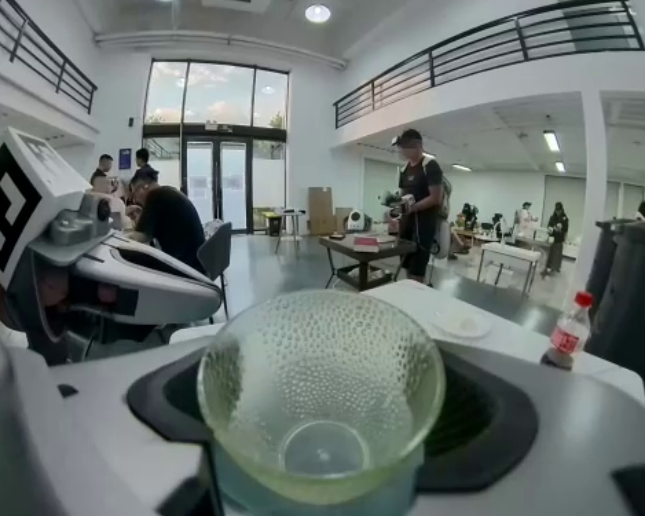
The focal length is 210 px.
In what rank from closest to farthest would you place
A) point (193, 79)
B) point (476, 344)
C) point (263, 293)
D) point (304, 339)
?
point (304, 339) → point (476, 344) → point (263, 293) → point (193, 79)

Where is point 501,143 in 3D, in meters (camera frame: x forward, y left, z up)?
(3.130, -3.706, 2.280)

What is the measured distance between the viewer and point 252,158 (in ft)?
15.765

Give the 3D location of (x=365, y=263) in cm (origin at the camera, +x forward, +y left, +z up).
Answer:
(143.6, -29.7, -4.0)

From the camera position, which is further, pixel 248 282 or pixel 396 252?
pixel 248 282

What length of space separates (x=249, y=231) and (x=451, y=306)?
537.3 centimetres

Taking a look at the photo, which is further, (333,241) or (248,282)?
(248,282)

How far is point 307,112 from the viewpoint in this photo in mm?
4727

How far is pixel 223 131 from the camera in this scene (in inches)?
168.19

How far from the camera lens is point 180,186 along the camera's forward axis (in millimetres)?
4225

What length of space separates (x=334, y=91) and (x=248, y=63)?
246.0 cm

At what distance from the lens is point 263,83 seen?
4.265 m

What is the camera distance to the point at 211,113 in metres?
4.013

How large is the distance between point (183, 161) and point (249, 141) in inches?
67.20

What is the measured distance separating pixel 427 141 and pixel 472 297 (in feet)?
12.634

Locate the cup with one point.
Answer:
(322, 395)

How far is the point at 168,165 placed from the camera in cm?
397.5

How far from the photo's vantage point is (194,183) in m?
4.394
